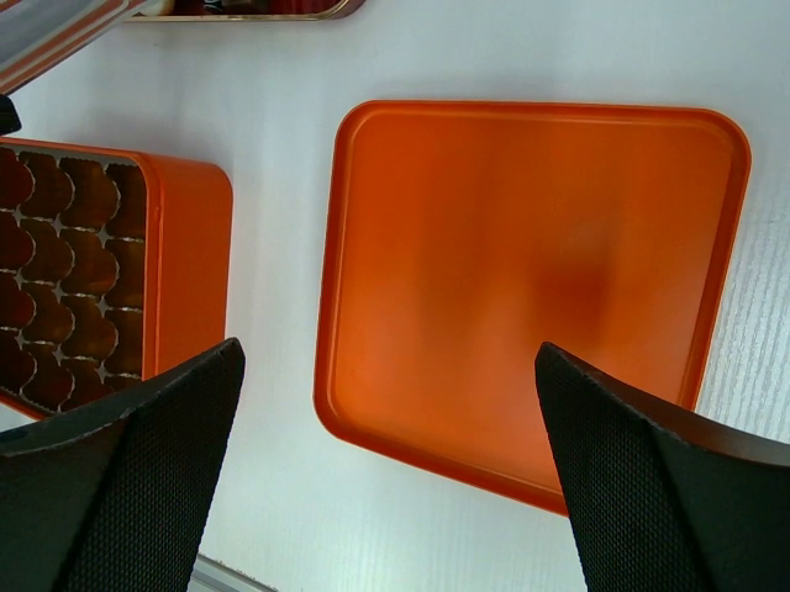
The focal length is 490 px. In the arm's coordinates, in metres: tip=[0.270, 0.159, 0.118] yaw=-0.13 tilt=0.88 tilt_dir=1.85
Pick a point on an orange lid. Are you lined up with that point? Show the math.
Orange lid: pixel (531, 284)
Going straight down, the gripper lands at: (481, 315)
Offset right in the picture ~ 0.024 m
Offset up in the picture ~ 0.016 m
Picture right, in the arm's axes = (cos(yaw), sin(yaw)) = (cos(-0.13), sin(-0.13)) = (0.992, -0.130)
Picture up, in the arm's axes = (-sin(yaw), cos(yaw)) = (0.130, 0.992)
Move = offset right * picture right + offset up * picture up = 0.024 * (0.992, -0.130) + 0.016 * (0.130, 0.992) = (0.026, 0.013) m
Target = tip + move = (0.270, 0.159) + (0.026, 0.013) = (0.296, 0.172) m
Length of the move = sqrt(0.026**2 + 0.013**2) = 0.029 m
Lined up (within 0.02 m)? 0.029 >= 0.02, so no
